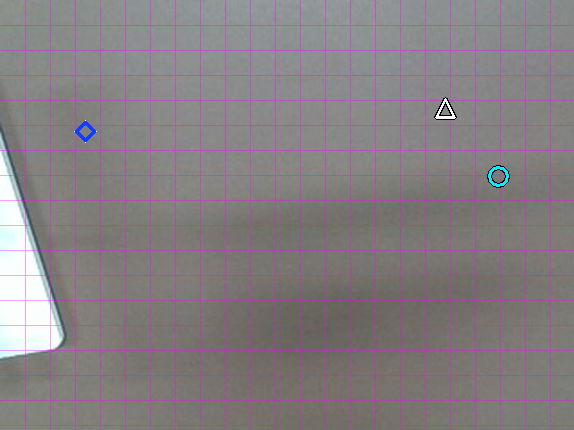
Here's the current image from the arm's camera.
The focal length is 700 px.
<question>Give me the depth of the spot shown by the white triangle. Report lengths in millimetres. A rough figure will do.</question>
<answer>539 mm</answer>
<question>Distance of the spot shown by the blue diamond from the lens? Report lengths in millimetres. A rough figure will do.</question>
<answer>576 mm</answer>
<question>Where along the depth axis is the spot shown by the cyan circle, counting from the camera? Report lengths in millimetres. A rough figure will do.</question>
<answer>548 mm</answer>
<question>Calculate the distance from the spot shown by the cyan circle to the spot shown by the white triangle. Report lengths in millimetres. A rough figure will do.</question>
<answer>70 mm</answer>
